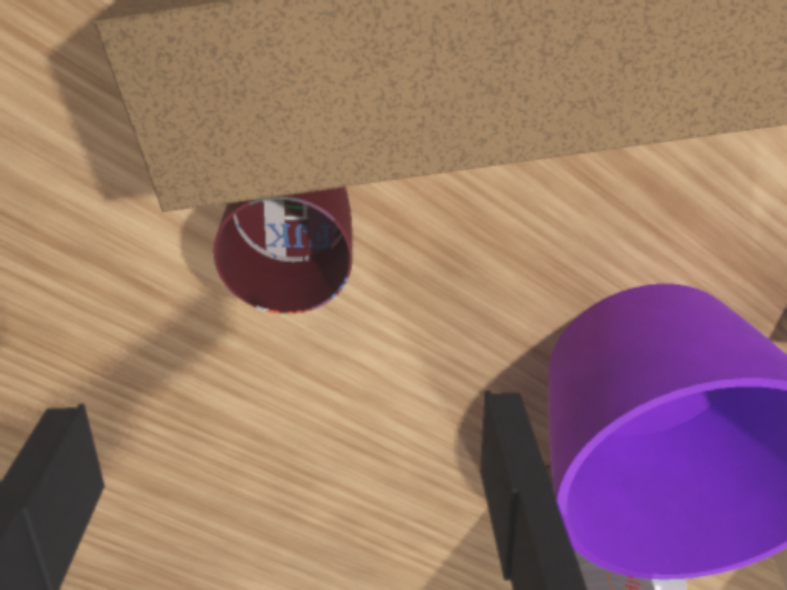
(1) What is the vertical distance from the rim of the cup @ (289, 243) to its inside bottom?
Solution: 1.5 in
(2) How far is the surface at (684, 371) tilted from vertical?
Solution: 6°
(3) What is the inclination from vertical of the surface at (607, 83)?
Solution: 90°
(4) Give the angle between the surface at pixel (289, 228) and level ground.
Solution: 0°
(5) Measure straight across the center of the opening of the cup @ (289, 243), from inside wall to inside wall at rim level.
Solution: 1.9 in
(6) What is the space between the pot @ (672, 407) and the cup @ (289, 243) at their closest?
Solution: 4.1 in
